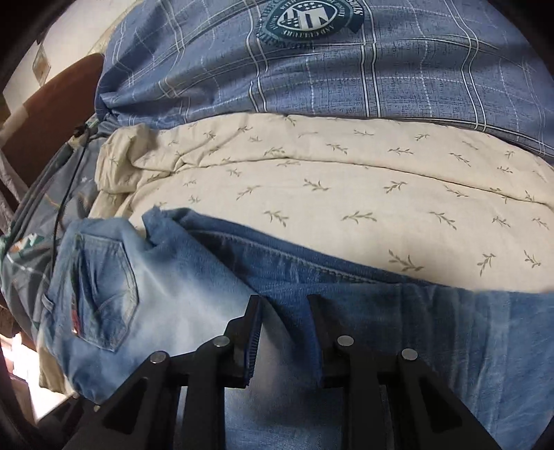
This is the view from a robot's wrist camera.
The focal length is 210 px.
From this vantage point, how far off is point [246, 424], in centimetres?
Approximately 8.1 centimetres.
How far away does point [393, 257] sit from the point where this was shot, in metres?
Approximately 0.132 metres.
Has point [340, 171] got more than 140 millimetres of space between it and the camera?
Yep.
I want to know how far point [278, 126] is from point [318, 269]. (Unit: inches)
Approximately 8.6 inches.
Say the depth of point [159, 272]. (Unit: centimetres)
Approximately 13.3 centimetres.
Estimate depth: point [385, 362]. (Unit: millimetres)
Approximately 63 millimetres.
